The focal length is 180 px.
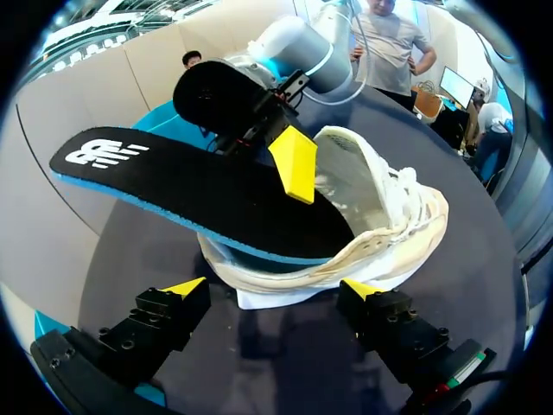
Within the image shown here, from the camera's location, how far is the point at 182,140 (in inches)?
11.81

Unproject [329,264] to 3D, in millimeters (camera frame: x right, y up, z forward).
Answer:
(36, -35, 113)

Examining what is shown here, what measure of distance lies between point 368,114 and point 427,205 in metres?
0.421

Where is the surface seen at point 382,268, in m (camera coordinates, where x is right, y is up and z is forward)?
(0.093, -0.049, 0.134)

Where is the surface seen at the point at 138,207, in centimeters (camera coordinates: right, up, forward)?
(-32.8, 0.9, 35.2)

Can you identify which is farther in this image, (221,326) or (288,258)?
(221,326)

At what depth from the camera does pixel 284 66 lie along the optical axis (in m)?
0.197

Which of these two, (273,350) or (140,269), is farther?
(140,269)

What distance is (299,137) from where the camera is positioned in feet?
0.356

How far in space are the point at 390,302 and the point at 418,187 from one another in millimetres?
137

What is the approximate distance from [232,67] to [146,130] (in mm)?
601

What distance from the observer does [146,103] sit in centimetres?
155.4

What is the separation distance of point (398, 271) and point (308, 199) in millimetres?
126

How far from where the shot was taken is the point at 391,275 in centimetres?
14.1

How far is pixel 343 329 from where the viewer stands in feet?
0.498

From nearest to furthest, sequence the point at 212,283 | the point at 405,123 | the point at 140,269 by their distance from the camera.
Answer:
the point at 212,283 → the point at 140,269 → the point at 405,123

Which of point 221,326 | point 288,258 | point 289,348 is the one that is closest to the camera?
point 288,258

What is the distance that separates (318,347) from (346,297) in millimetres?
99

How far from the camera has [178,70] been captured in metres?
1.560

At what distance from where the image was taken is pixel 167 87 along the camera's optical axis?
1632 mm

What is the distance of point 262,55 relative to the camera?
0.193 meters

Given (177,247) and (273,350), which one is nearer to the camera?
(273,350)

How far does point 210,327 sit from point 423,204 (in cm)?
26.6
